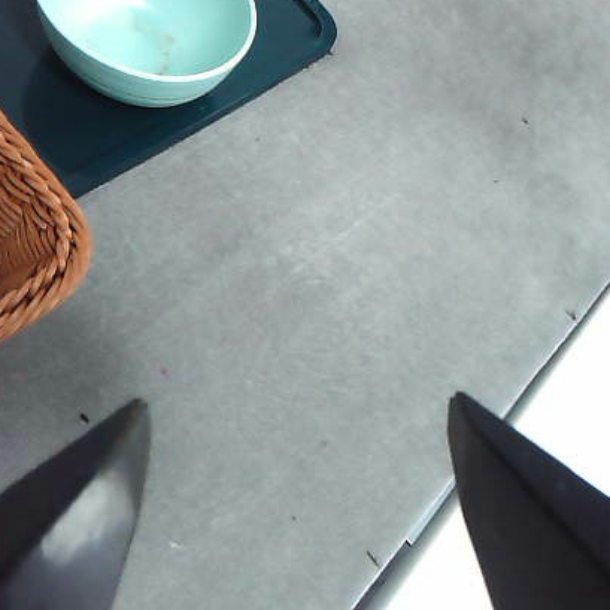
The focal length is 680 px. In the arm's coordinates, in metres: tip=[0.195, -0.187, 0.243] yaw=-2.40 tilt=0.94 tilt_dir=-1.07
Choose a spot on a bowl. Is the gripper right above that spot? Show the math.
Bowl: at (146, 9)
Going straight down, the gripper lands at: (152, 562)
Gap right in the image ≈ -0.041 m
Gap up in the image ≈ 0.316 m
Image right, in the arm's axes = (cos(yaw), sin(yaw)) = (cos(-2.40), sin(-2.40)) = (-0.737, -0.675)
Image up, in the arm's axes = (-sin(yaw), cos(yaw)) = (0.675, -0.737)
Move = gap right · image right + gap up · image up = -0.041 · (-0.737, -0.675) + 0.316 · (0.675, -0.737) = (0.244, -0.205) m
Target = tip + move = (0.195, -0.187) + (0.244, -0.205) = (0.439, -0.392) m
Length of the move = √(0.244² + (-0.205)²) = 0.319 m
Lined up (within 0.02 m)? 0.319 ≥ 0.02, so no
